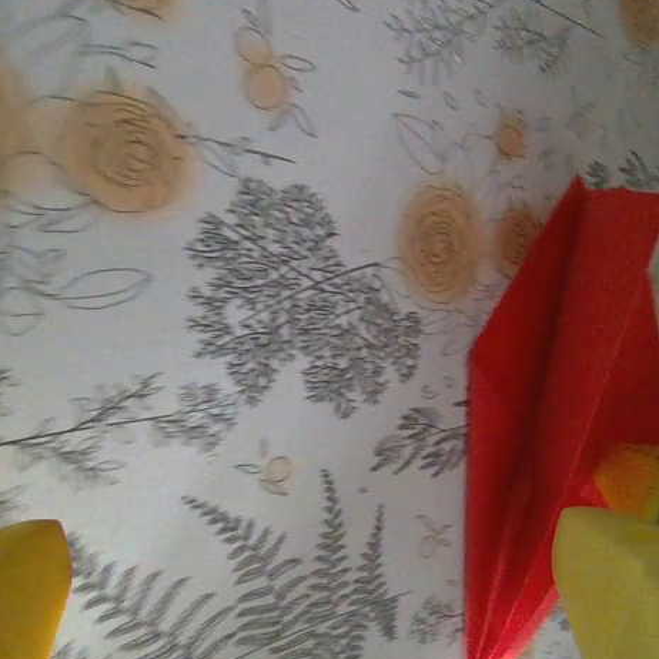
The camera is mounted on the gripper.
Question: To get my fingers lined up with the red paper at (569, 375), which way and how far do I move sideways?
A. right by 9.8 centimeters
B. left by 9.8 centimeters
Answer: A

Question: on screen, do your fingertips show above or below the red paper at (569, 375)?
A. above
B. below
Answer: B

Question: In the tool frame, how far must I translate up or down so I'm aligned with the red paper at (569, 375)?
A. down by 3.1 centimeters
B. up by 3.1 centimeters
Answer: A

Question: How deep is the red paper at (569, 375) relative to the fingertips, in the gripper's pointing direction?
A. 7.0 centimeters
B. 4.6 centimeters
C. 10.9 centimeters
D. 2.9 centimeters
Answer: C

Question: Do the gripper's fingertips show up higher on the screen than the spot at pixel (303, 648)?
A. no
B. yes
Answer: B

